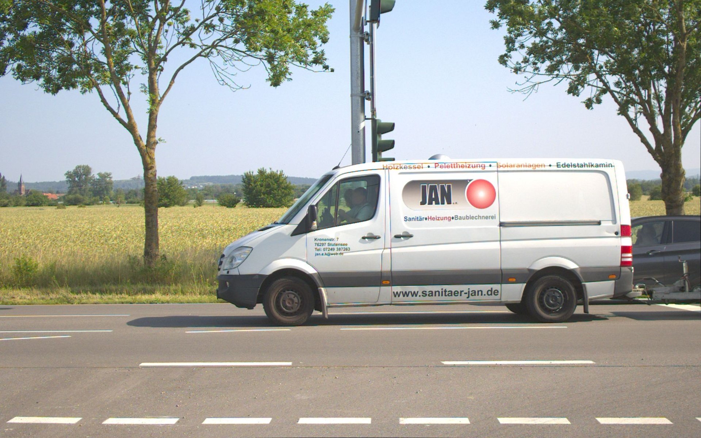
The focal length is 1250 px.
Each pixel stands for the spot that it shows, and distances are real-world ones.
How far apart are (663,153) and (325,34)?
32.5ft

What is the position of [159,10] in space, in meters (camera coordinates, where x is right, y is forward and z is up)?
(-5.45, 36.02, 5.85)

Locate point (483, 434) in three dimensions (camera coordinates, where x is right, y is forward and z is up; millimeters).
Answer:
(904, 8370, -1466)

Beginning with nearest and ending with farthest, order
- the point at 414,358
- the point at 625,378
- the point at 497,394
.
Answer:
the point at 497,394, the point at 625,378, the point at 414,358

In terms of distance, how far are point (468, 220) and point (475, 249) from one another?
415 millimetres

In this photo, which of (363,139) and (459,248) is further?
(363,139)

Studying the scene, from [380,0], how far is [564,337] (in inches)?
328

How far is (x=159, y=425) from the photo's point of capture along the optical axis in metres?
8.85

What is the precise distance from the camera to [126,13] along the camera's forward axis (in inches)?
1410

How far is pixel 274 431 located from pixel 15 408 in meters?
2.28

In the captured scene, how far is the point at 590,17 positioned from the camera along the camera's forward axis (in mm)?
36638

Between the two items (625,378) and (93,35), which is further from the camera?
(93,35)

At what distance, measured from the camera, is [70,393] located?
1039cm

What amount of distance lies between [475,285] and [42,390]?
26.1 feet

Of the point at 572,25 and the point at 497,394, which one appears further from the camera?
the point at 572,25

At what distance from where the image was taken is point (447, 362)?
12.6m

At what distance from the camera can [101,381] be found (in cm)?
1107

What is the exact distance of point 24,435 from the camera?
8.43 meters

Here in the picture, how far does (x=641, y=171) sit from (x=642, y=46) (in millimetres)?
15310

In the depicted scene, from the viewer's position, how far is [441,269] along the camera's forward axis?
17.2 m

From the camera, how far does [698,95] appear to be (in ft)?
105

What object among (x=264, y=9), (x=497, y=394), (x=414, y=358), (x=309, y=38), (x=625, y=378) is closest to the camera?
(x=497, y=394)

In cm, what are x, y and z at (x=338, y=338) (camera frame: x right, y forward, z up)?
(-12, 1526, -151)
